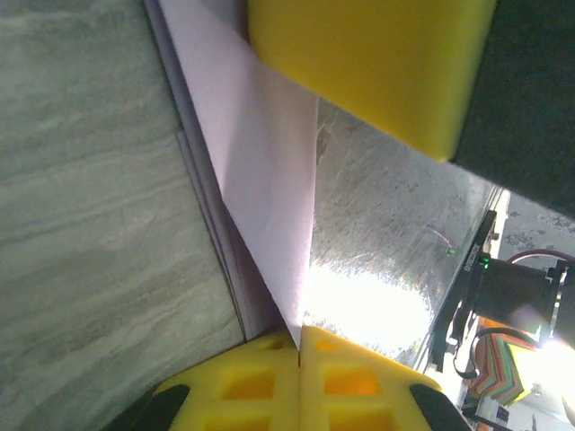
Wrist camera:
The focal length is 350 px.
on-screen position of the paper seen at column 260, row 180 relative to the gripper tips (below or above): Above.
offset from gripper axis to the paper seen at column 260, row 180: 0.01 m to the left, 0.05 m up.
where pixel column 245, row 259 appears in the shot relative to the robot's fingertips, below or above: Above.
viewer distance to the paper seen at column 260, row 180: 0.07 m.
